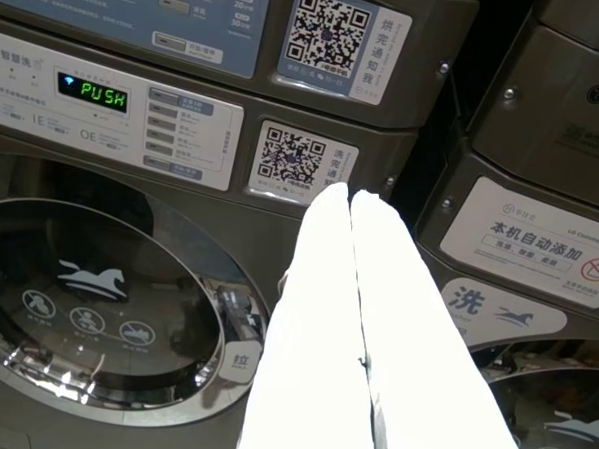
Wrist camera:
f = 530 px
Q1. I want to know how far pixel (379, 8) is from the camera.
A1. 17.9 in.

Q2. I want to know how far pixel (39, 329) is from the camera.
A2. 32.6 in.

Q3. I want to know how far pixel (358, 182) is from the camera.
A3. 22.5 in.

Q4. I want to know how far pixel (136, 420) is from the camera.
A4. 36.4 in.

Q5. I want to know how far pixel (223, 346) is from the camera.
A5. 30.8 in.

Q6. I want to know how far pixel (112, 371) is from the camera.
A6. 34.4 in.

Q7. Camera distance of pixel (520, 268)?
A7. 23.4 in.

